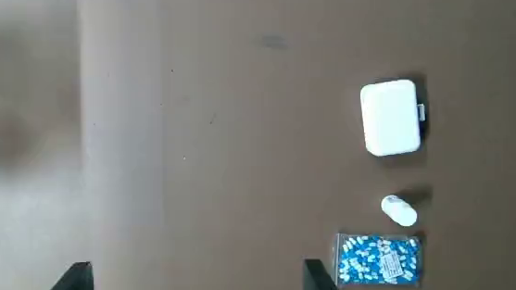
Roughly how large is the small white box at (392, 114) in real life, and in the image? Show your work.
True span ≈ 10.5 cm
Endpoints: (388, 82), (397, 153)
Span in pixels = √((397 − 388)² + (153 − 82)²) = 72 px
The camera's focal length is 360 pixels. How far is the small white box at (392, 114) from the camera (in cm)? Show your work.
Distance from the camera = focal length × true span ÷ span in pixels = 360 × 10.5 ÷ 72 = 52.5 cm
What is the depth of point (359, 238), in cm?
58.0
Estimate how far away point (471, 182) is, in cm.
56.4
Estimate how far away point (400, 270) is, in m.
0.58
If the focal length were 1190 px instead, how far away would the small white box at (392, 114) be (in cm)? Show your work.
Distance from the camera = focal length × true span ÷ span in pixels = 1190 × 10.5 ÷ 72 = 173.5 cm
